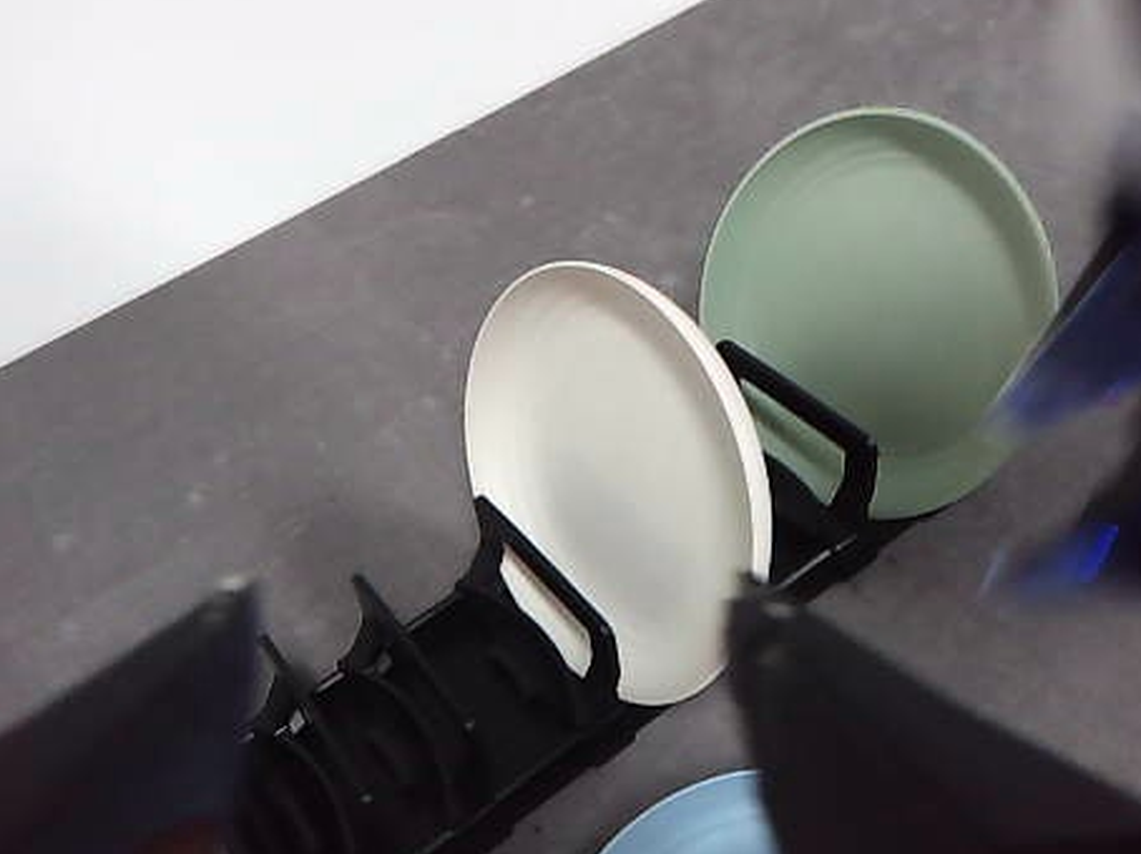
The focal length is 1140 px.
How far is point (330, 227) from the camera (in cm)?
88.3
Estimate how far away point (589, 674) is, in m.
0.52
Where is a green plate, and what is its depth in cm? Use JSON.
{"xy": [880, 262], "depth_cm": 56.2}
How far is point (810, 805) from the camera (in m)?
0.09
